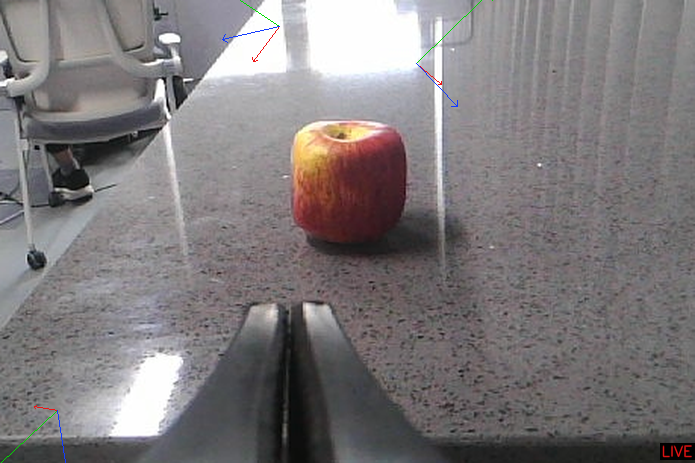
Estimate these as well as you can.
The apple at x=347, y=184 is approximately 6.2 centimeters in width.
